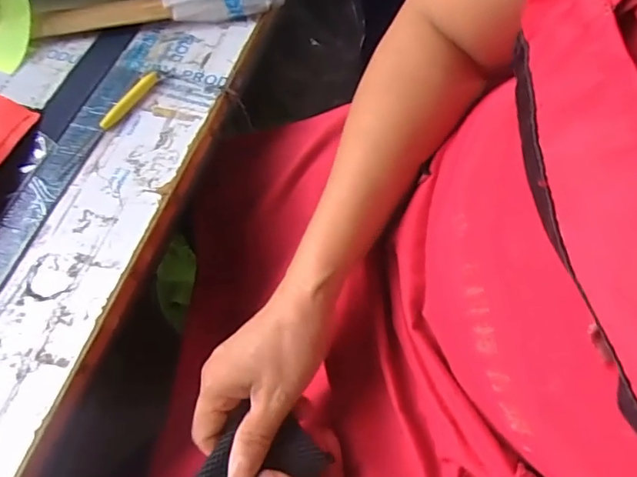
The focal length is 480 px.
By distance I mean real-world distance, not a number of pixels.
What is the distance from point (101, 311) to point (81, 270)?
0.042 metres

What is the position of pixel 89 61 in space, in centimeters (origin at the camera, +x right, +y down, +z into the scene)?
(-23.1, -17.8, 48.8)

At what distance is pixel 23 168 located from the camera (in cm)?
42.9

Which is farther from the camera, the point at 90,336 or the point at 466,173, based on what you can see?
the point at 90,336

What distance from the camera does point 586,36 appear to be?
0.178 metres

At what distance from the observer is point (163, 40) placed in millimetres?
505

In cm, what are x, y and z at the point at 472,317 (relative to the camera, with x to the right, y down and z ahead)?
(8.7, 4.5, 27.4)

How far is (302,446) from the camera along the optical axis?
0.315 m

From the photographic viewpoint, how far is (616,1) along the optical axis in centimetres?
16.8

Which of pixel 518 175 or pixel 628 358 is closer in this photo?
pixel 628 358

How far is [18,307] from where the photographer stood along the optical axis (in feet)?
1.220

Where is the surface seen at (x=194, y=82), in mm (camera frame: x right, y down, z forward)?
(-122, -154, 477)

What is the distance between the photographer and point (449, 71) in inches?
12.91

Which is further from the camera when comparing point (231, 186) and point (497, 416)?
point (231, 186)

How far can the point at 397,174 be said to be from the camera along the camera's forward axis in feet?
1.121

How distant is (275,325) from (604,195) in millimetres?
201

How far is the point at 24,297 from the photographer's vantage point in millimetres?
375

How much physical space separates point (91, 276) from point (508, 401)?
0.312 m

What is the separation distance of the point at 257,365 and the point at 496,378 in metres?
0.141

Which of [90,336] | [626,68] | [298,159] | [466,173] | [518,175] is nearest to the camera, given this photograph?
[626,68]

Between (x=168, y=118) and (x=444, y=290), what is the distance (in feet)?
1.010

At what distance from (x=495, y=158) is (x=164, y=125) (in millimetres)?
306

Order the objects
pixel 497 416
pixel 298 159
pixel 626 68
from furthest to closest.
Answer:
1. pixel 298 159
2. pixel 497 416
3. pixel 626 68
